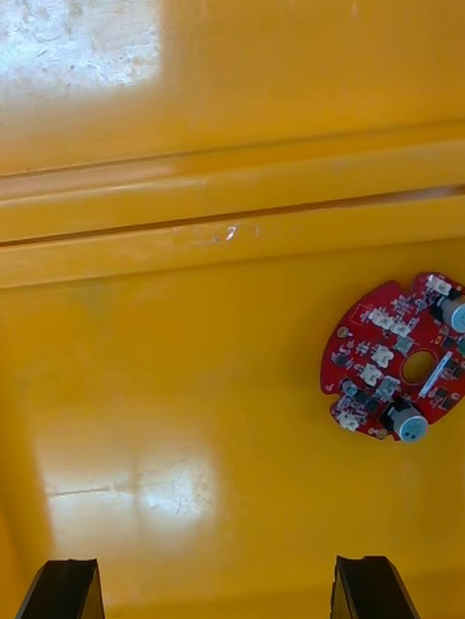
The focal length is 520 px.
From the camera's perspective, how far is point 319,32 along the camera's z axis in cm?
22.6

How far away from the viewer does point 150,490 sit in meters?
0.292

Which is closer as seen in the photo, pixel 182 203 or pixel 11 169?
pixel 182 203

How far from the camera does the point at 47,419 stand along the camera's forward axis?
0.274 m

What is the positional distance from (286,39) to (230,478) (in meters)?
0.223

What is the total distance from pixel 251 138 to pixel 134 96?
54 millimetres

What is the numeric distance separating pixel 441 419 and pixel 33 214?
233 millimetres

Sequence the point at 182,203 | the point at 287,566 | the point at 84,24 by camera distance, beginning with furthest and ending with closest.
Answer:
1. the point at 287,566
2. the point at 84,24
3. the point at 182,203

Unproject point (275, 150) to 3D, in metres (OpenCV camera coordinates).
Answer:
(0.019, -0.070, 0.233)

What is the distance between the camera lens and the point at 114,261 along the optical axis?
0.188 m

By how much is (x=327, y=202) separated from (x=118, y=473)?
19.0 cm

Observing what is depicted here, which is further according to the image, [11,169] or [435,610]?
[435,610]

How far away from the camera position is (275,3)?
221 millimetres

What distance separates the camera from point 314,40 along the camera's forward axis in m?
0.226

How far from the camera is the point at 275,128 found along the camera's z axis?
9.29 inches

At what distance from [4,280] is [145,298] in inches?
3.11

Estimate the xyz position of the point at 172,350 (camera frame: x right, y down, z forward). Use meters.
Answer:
(-0.031, 0.021, 0.266)

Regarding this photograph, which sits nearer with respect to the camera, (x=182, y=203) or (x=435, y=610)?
(x=182, y=203)

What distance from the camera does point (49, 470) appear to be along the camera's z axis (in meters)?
0.284

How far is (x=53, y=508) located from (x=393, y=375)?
203 millimetres

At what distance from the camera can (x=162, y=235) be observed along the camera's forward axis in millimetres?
185

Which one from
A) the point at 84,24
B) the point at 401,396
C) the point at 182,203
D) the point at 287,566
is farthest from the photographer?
the point at 287,566

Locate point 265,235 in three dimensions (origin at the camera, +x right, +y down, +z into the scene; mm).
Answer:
(11, -26, 187)
